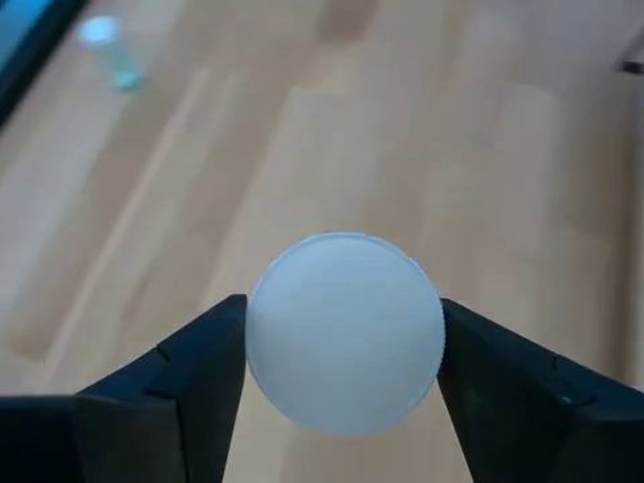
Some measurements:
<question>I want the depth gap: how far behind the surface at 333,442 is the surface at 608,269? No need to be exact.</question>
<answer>My estimate is 44 mm.</answer>
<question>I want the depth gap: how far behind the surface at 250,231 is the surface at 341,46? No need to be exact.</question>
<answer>My estimate is 71 mm.</answer>
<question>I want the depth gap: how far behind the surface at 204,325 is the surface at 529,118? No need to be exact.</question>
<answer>My estimate is 298 mm.</answer>
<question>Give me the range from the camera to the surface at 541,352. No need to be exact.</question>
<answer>Its depth is about 77 mm.</answer>
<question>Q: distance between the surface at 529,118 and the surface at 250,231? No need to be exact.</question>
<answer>About 260 mm.</answer>
